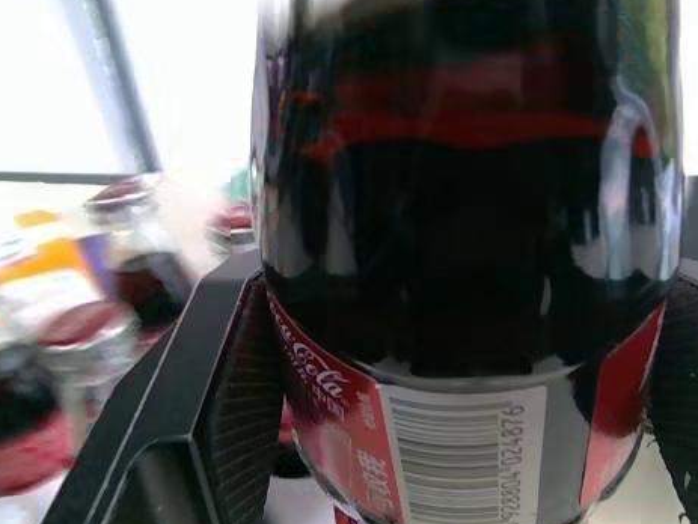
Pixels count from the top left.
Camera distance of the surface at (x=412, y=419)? around 63 mm
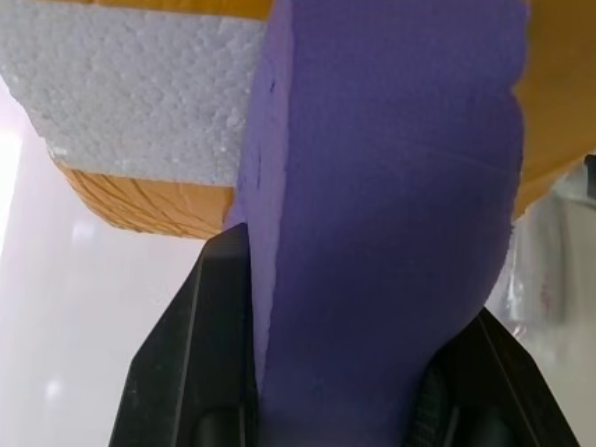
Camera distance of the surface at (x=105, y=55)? around 76 mm
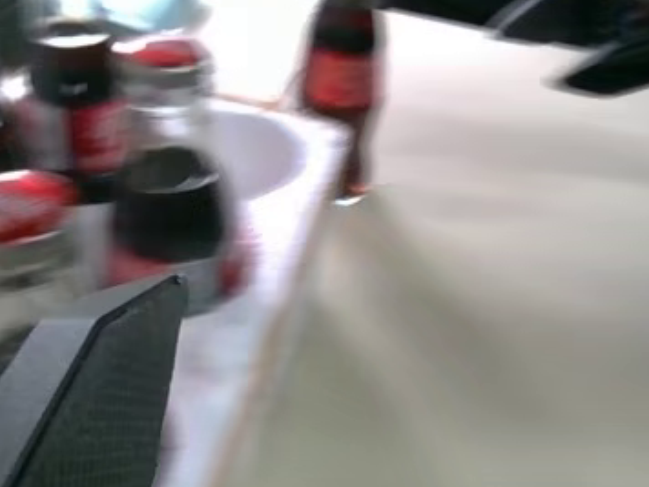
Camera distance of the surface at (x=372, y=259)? around 428 mm
